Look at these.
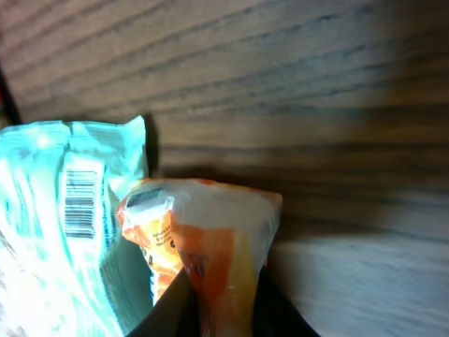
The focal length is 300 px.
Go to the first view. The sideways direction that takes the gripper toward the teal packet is left.
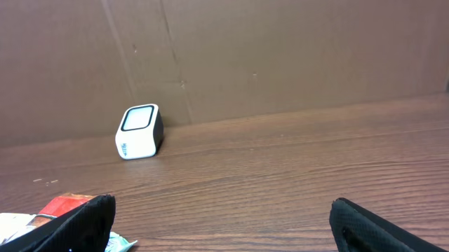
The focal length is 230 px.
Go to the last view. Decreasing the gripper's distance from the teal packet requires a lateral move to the left.
